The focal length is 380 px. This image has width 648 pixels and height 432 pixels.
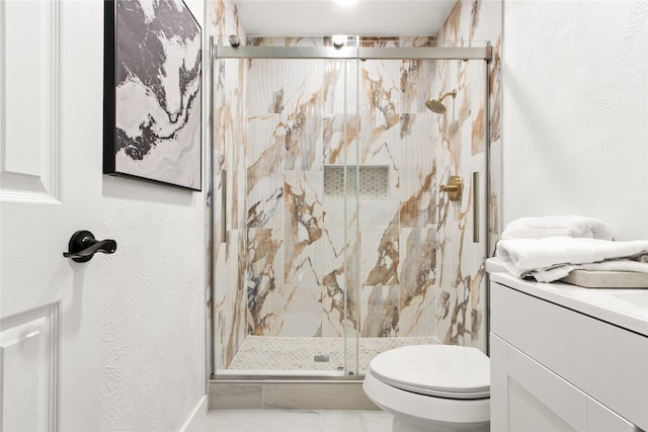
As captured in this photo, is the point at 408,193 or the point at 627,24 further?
the point at 408,193

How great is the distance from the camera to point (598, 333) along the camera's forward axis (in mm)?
560

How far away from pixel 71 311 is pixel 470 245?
1.73 m

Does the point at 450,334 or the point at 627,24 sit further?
the point at 450,334

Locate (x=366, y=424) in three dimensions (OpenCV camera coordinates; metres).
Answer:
(0.19, 0.96, 1.74)

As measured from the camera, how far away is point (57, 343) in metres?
0.61

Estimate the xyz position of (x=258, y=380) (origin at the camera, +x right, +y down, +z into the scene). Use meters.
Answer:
(-0.33, 0.82, 1.89)

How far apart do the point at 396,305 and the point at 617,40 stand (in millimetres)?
1383

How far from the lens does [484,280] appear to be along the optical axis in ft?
6.10

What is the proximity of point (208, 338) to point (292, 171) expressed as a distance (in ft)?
3.07

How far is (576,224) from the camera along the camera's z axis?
3.38 ft

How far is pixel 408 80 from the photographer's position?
1.92m

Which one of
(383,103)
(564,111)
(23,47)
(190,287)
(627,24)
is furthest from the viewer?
(383,103)

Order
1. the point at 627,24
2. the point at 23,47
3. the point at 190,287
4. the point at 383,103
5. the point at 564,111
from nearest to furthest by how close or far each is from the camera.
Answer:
the point at 23,47
the point at 627,24
the point at 564,111
the point at 190,287
the point at 383,103

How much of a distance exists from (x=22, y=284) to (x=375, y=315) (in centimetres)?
163

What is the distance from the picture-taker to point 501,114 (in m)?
1.75

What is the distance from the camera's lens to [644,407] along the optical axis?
1.54 feet

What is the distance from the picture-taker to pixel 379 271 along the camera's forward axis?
1.95 metres

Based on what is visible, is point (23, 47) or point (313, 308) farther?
point (313, 308)

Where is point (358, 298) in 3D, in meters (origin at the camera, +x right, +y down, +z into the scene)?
(0.18, 0.43, 1.96)

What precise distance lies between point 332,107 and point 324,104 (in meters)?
0.04

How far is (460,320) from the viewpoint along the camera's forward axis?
193 cm

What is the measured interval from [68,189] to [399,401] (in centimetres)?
105
